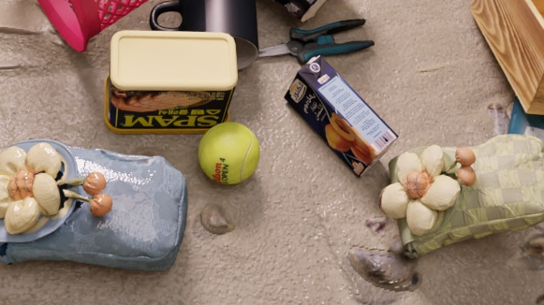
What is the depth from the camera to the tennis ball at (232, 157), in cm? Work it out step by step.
Edges: (197, 153), (260, 153)
Actual size parallel to the image plane: about 6.6 cm
Apparent size = 260 - 197 = 63 px
Focal length: about 860 px
Distance from the camera = focal length * actual size / apparent size = 860 * 6.6 / 63 = 90.1 cm
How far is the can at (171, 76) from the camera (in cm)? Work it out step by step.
Edges: (105, 82), (237, 82)
Actual size parallel to the image plane: about 14.1 cm
Apparent size = 237 - 105 = 132 px
Distance from the camera = focal length * actual size / apparent size = 860 * 14.1 / 132 = 91.9 cm
